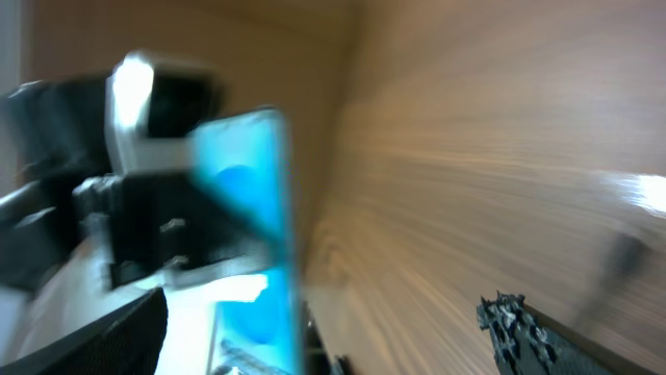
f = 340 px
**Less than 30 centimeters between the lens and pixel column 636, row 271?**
yes

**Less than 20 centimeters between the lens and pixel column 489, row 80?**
no

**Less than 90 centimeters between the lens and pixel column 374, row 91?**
yes

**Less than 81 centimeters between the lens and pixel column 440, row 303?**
yes

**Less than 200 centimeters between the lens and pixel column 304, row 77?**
yes

